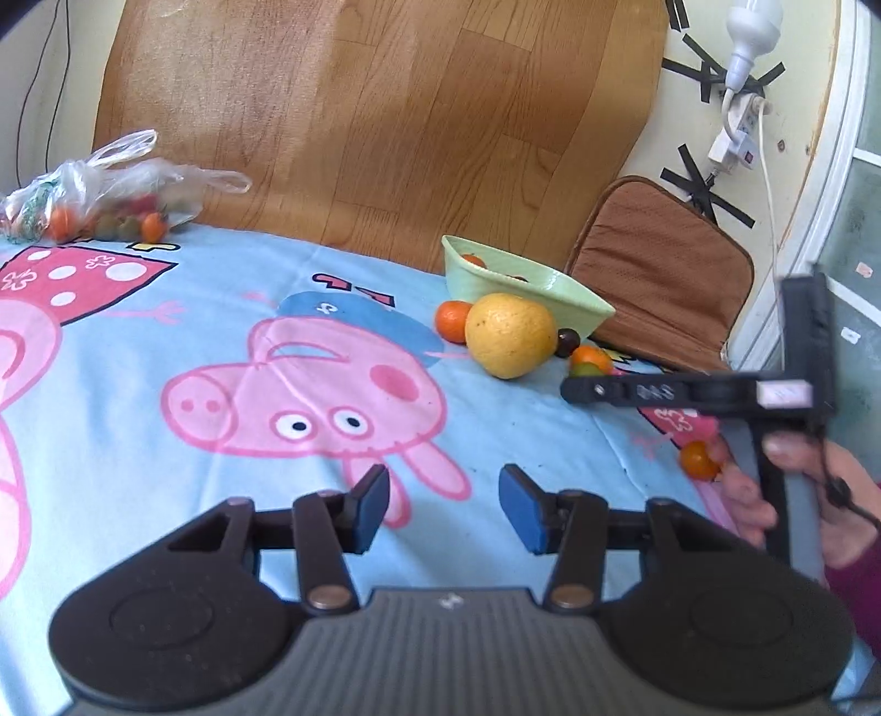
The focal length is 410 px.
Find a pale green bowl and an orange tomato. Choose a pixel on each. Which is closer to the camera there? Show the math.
Pale green bowl: at (573, 304), depth ≈ 35.8 cm
Orange tomato: at (451, 314), depth ≈ 31.6 cm
Compare the depths: 31.6 < 35.8
Closer: orange tomato
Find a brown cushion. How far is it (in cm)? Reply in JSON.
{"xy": [674, 277], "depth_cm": 56.3}
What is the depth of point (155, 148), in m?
0.381
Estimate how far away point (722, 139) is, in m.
0.434
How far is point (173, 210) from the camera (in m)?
0.342
